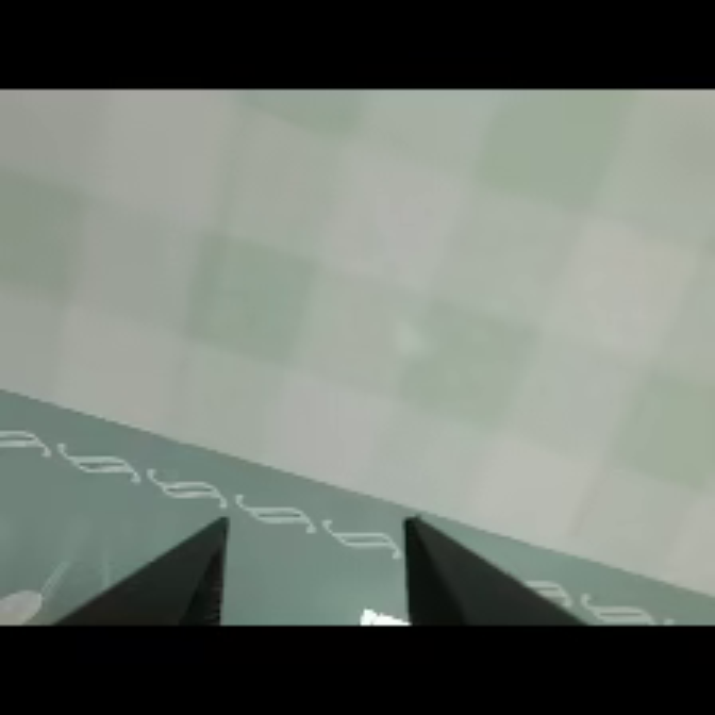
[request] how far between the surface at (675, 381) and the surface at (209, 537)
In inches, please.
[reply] Approx. 6.8 in
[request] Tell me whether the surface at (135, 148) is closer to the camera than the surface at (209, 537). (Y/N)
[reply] N
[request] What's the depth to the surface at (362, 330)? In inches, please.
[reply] Approx. 10.0 in
